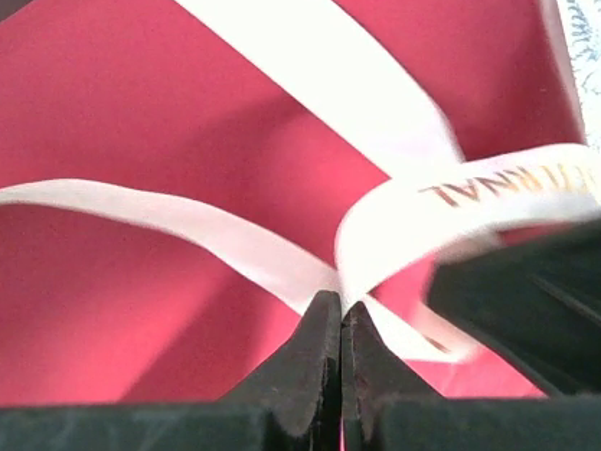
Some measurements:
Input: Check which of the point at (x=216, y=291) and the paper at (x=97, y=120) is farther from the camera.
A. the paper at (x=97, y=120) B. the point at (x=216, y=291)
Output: B
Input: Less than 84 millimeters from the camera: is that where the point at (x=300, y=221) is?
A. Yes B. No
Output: B
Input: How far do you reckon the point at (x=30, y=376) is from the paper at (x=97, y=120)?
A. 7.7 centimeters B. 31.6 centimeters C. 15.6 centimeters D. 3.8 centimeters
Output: A
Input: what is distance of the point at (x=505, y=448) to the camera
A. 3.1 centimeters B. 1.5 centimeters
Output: A
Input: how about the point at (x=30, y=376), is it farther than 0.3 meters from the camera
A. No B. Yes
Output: A
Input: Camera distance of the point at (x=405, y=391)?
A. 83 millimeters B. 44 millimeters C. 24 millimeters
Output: A
